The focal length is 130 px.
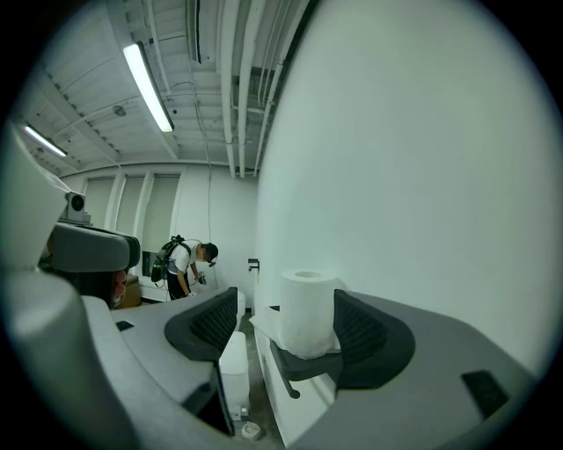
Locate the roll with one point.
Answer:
[307, 309]

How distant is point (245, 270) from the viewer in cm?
228.6

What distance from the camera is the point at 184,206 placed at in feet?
7.080

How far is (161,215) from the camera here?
2.127 metres

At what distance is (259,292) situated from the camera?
1.242 m

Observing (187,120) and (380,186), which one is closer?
(380,186)

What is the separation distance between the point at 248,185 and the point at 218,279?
1.886 meters

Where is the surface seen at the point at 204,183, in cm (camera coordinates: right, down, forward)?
(-152.7, -84.0, 233.4)

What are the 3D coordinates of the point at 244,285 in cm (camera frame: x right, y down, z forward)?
(-66.6, 108.1, 223.2)

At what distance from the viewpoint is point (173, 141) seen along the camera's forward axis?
172.2 centimetres

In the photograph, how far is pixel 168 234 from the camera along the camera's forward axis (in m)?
2.106

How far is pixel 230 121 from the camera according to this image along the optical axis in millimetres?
1199

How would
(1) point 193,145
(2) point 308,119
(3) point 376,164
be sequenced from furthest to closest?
(1) point 193,145 > (2) point 308,119 > (3) point 376,164

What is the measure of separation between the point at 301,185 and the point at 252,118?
5.892 feet

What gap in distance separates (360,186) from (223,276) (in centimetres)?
250.2

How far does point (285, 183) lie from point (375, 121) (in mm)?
462

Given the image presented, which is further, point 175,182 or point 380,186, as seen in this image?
point 175,182

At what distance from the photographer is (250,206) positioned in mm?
2501
